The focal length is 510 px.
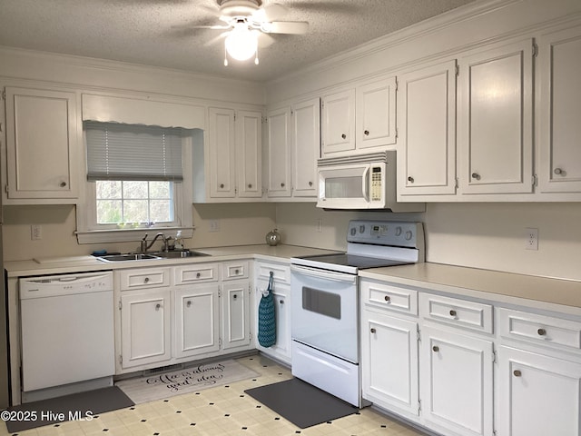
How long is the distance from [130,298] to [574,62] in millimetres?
3115

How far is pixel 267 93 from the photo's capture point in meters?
4.74

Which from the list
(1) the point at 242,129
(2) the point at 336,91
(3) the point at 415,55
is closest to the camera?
(3) the point at 415,55

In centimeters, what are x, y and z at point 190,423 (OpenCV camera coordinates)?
(-60, 122, 304)

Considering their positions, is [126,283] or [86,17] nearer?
[86,17]

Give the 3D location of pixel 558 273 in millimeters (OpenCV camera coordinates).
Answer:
(1449, 301, 2762)

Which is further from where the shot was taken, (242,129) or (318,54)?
(242,129)

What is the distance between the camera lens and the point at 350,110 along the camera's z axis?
3752mm

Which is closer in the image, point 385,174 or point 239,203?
point 385,174

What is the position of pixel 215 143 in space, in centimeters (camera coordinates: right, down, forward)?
(-66, -66, 448)

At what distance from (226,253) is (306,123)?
126cm

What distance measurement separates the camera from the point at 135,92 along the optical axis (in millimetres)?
4098

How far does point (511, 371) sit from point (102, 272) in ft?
8.74

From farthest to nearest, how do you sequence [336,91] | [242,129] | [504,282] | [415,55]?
[242,129] > [336,91] > [415,55] > [504,282]

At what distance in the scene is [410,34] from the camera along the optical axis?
3256mm

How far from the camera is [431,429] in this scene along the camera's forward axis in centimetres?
277

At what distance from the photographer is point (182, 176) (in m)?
4.64

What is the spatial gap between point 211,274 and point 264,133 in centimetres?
147

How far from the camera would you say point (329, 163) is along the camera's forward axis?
3.88 meters

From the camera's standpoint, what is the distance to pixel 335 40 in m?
3.49

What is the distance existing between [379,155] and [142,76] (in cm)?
205

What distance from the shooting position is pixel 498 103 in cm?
275

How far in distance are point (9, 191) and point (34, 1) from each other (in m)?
1.42
